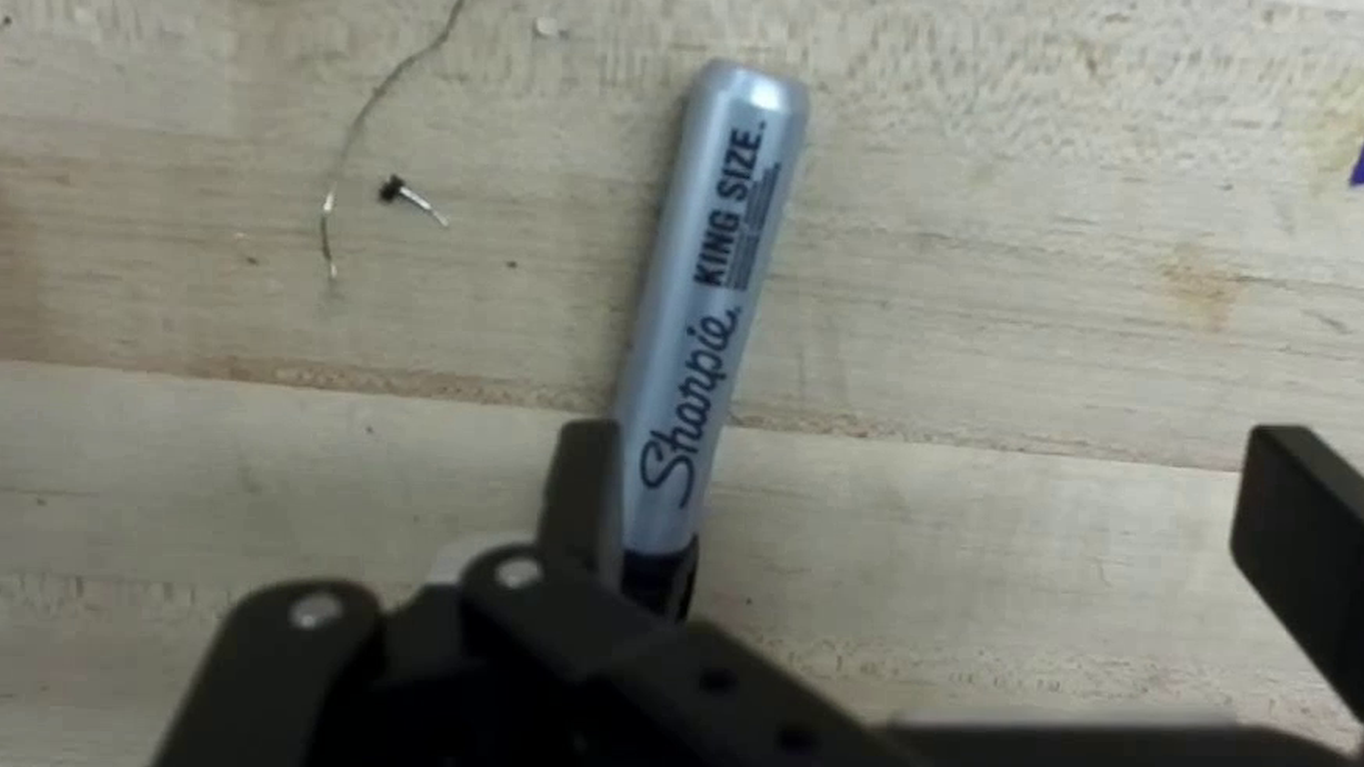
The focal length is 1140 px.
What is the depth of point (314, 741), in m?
0.091
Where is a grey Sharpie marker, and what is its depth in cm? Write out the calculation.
Position in the image: (749, 107)
Endpoints: (637, 323), (743, 349)
Size in the image = √((743 - 637)² + (349 - 323)²) = 109 px
Physical size ≈ 1.9 cm
Depth = focal length · physical size / size in the image = 1140 · 1.9 / 109 = 19.9 cm
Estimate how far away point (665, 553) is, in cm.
21.4
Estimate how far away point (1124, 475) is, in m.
0.237
